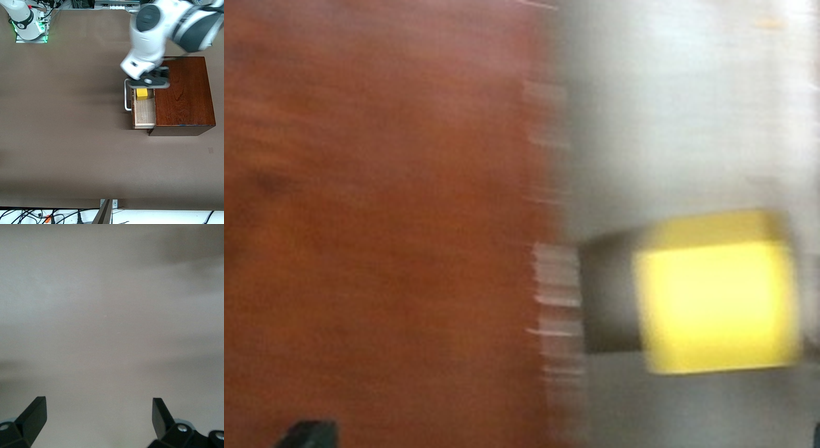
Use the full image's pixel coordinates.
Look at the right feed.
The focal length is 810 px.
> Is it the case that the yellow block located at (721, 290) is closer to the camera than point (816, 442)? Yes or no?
no
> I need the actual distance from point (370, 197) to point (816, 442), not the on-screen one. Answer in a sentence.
Point (370, 197) and point (816, 442) are 181 mm apart.
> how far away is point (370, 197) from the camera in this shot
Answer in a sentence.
The camera is separated from point (370, 197) by 282 mm.
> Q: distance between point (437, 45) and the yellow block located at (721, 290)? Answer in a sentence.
The 3D distance between point (437, 45) and the yellow block located at (721, 290) comes to 131 mm.
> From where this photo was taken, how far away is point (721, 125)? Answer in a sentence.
The range from the camera to point (721, 125) is 311 mm.
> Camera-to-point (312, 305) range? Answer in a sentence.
The distance between the lens and point (312, 305) is 299 mm.
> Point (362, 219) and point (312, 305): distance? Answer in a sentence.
The real-world distance between point (362, 219) and point (312, 305) is approximately 38 mm.
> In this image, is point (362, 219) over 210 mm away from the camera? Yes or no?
yes
